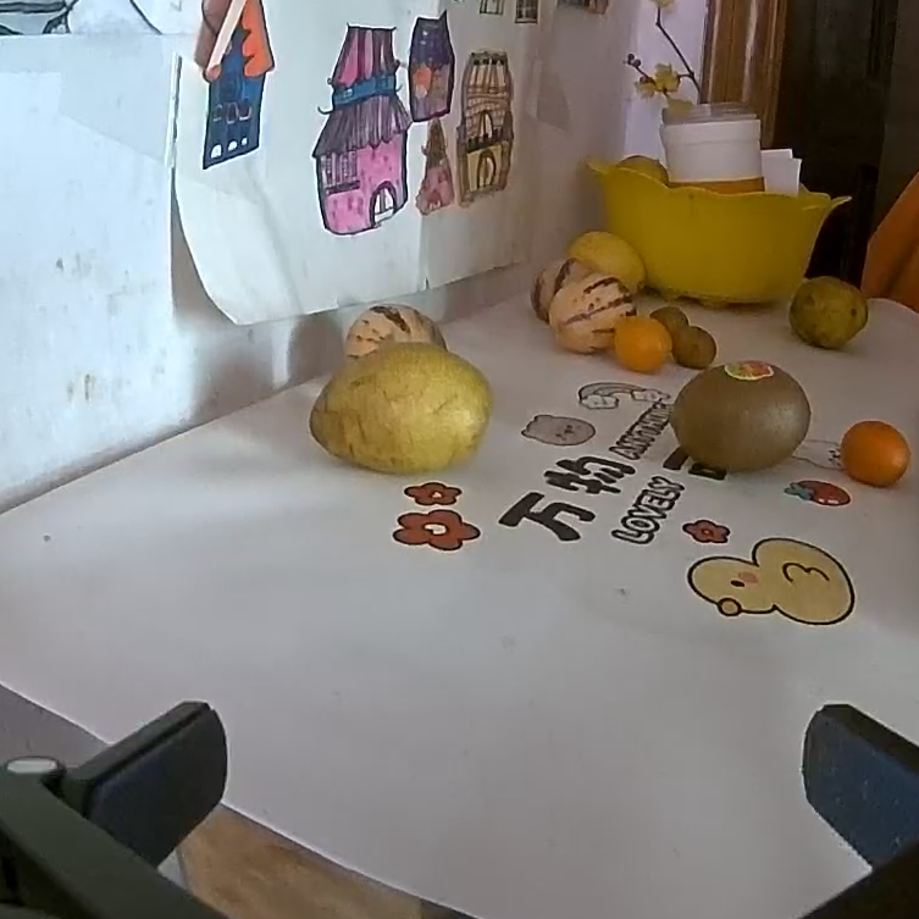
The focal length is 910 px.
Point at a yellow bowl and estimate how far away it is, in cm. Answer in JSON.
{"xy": [720, 249], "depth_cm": 66.4}
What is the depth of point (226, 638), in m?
0.257
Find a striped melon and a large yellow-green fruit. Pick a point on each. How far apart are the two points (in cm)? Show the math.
Striped melon: pixel (583, 315), depth ≈ 53.9 cm
Large yellow-green fruit: pixel (400, 409), depth ≈ 34.6 cm
Gap across the image ≈ 11.4 cm
Depth gap = 53.9 - 34.6 = 19.3 cm
Total distance = sqrt(gap across the image^2 + depth gap^2) = sqrt(11.4^2 + 19.3^2) = 22.4 cm
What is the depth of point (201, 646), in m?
0.253
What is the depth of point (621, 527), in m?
0.347
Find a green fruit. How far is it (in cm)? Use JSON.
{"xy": [828, 309], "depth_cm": 61.2}
